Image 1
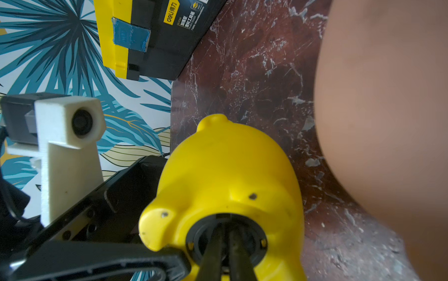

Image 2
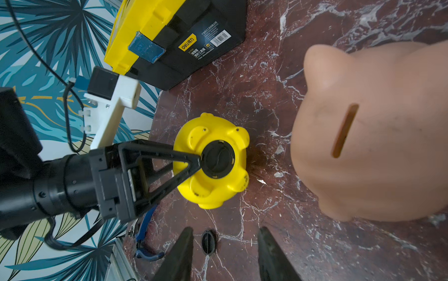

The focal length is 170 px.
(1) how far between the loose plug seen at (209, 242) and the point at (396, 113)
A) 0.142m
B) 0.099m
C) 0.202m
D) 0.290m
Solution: D
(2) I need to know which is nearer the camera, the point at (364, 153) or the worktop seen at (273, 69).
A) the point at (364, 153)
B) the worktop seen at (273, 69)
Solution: A
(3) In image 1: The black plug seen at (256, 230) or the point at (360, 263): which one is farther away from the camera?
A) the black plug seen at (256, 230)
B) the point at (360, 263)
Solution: B
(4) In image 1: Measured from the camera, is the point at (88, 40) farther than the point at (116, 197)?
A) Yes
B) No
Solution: A
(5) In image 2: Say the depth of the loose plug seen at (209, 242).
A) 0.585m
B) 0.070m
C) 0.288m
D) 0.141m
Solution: C
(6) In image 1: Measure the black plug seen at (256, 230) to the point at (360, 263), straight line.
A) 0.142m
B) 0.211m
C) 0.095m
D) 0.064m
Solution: C
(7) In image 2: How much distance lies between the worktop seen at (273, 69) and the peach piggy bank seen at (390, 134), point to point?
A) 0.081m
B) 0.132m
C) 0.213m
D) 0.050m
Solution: C
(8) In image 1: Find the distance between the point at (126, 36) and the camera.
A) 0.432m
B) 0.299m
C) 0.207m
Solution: B
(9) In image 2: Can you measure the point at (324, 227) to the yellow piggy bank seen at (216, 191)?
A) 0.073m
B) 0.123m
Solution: B
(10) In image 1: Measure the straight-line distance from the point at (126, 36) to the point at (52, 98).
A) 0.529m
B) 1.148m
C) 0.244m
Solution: C
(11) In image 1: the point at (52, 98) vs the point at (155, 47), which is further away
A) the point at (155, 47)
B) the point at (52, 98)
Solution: A
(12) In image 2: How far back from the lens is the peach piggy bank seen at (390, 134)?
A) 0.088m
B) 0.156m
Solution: A
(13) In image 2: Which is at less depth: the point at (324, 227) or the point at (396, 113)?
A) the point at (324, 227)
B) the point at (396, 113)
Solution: B
